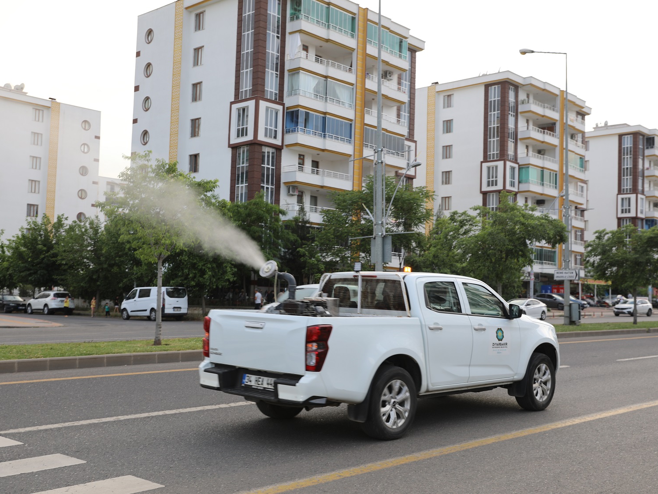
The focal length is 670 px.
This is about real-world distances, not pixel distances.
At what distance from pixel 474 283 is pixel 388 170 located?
4573 cm

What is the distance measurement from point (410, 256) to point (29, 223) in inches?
1095

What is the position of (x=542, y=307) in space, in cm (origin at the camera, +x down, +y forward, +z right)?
(358, 3958, 1261)

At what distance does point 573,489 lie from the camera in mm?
4768

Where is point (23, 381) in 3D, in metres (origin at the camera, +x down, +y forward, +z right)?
(1.92, 9.68, -4.36)

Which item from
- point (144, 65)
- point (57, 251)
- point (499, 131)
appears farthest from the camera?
point (499, 131)

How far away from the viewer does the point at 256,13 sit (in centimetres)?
4600

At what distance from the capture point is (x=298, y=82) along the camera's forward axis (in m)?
46.1

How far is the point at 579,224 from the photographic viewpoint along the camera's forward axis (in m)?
75.0

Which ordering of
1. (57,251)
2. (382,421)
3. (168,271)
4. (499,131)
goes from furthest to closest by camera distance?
1. (499,131)
2. (57,251)
3. (168,271)
4. (382,421)

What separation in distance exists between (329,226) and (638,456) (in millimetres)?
35695

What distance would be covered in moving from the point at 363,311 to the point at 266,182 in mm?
38877

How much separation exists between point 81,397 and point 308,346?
13.2 ft

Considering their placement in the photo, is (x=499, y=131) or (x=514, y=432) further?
(x=499, y=131)

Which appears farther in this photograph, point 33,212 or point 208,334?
point 33,212

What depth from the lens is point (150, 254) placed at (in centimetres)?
1691

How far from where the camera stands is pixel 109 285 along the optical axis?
42.6 meters

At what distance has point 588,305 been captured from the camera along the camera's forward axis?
2697 inches

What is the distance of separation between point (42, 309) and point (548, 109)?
51021 mm

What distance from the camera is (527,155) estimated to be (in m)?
66.1

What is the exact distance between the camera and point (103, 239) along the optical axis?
41833mm

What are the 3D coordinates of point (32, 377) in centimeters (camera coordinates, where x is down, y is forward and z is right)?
(196, 1018, -444)

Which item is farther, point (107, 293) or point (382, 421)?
point (107, 293)
